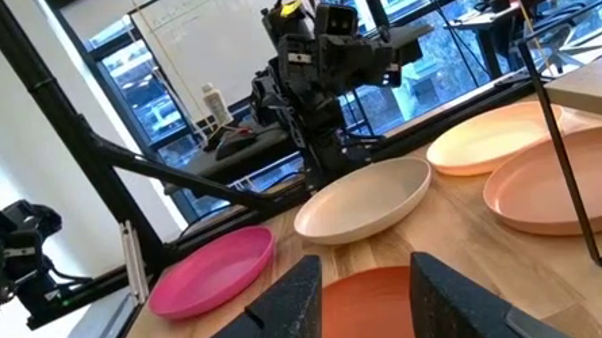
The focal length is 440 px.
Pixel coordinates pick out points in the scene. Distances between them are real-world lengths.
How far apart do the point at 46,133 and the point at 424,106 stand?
2791mm

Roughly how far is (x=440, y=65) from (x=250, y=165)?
273.8cm

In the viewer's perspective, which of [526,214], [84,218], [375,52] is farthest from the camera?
[84,218]

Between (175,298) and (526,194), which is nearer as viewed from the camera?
(526,194)

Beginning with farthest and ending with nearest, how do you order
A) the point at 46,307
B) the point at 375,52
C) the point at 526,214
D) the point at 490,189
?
the point at 46,307
the point at 375,52
the point at 490,189
the point at 526,214

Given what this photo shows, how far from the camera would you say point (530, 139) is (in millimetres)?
568

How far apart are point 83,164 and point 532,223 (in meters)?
0.678

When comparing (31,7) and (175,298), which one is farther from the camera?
(31,7)

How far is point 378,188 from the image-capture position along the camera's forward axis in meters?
0.662

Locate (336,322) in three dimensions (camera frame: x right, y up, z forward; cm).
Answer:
(3.4, -14.8, 41.1)

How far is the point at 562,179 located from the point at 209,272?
19.42 inches

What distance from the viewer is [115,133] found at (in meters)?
3.679

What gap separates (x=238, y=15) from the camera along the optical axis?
3309mm

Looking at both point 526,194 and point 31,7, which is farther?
point 31,7

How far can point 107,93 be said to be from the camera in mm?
3720

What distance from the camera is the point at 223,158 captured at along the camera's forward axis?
3.791ft

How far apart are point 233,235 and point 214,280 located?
101 mm

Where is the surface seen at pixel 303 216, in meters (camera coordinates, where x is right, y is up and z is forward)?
(0.005, -0.070, 0.630)

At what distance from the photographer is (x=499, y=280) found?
0.356m

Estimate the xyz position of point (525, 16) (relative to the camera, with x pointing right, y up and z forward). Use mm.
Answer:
(1177, 795, 2270)

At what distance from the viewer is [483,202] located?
483mm

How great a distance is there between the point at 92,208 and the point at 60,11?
159.6 centimetres

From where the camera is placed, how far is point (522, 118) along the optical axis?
642 millimetres
